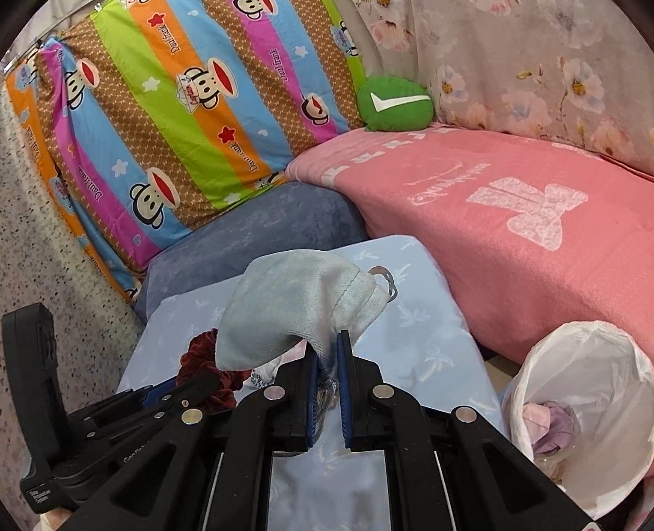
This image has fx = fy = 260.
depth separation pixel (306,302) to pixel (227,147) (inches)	30.0
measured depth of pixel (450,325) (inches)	12.5
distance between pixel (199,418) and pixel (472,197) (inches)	21.4
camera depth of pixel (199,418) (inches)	2.4
